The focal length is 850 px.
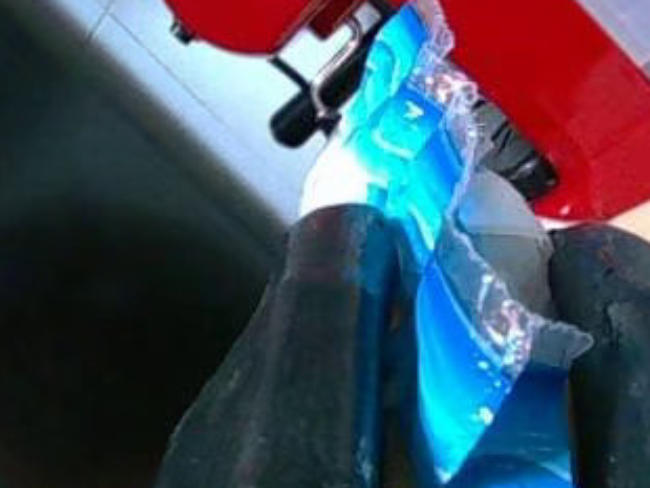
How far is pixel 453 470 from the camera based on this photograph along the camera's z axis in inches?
2.69

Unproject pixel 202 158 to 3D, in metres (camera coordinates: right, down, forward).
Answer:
(-0.102, -0.073, 0.721)

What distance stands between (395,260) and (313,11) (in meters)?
0.33

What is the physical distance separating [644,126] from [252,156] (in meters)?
0.43

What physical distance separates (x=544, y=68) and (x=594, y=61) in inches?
0.84

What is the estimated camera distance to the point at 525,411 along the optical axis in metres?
0.07

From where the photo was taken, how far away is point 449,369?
71mm

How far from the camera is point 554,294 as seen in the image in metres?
0.08

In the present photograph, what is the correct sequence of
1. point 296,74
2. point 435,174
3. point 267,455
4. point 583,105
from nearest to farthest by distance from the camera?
point 267,455 → point 435,174 → point 583,105 → point 296,74

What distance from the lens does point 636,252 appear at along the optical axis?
78 mm

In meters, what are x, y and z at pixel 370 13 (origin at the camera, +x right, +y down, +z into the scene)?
(0.022, -0.111, 0.399)

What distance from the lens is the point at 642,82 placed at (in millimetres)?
330

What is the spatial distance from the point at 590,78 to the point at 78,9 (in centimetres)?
48.8

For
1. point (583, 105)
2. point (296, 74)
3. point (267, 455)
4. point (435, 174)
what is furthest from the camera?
point (296, 74)

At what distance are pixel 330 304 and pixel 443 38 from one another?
2.01 inches

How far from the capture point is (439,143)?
0.09 metres

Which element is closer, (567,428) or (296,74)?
(567,428)

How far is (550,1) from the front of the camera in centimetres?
32.7

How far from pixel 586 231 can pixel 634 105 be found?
0.28m

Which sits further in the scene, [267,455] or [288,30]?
[288,30]

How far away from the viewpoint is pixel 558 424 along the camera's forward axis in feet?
0.23

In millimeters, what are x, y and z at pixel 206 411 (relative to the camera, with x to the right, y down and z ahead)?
(-9, 13, 67)

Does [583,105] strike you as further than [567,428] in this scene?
Yes
